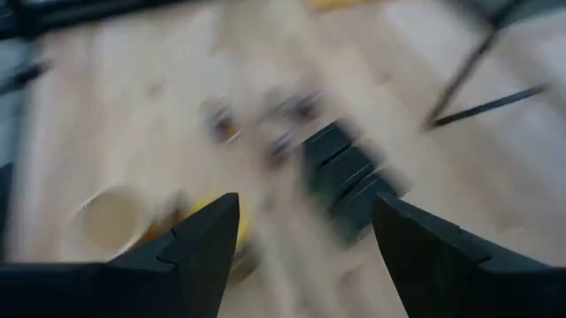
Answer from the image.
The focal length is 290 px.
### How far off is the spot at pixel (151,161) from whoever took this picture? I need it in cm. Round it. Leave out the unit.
37

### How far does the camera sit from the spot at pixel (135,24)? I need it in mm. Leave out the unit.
511

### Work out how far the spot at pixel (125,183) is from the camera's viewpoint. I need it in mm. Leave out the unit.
351

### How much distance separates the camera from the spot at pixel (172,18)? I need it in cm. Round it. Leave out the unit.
52

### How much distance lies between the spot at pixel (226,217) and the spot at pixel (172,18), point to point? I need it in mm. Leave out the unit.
540

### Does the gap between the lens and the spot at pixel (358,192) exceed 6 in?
Yes

